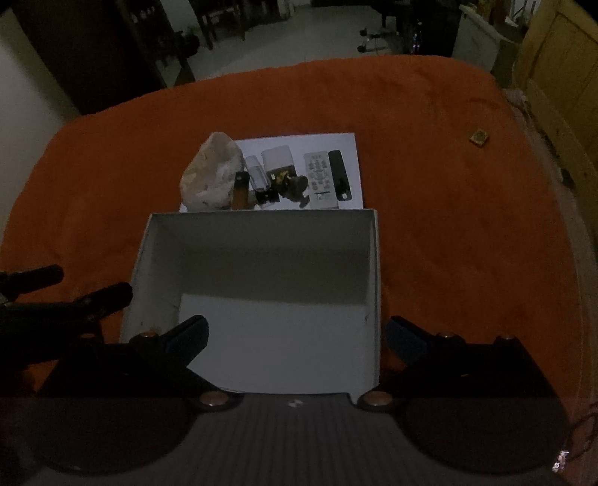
Operator: Is the camera closer to the black bar at pixel (338,174) than to point (432,281)? Yes or no?
Robot: no
Operator: Can you tell me whether the amber bottle at pixel (240,192) or the white sheet at pixel (336,140) is closer to the camera? Tell me briefly.
Robot: Closer: the amber bottle
Operator: how much further is point (328,74) than the small dark clutter at pixel (287,182) from the cam
Tell me briefly.
Robot: Something like 23.8 cm.
Operator: What depth does the camera see the crumpled pale bag at pixel (209,174) at? Tell me briefly.
Robot: Approximately 52.4 cm.
Operator: What's farther from the viewpoint: point (59,238) or the white remote at pixel (318,180)? Tell me briefly.
Robot: Looks like point (59,238).
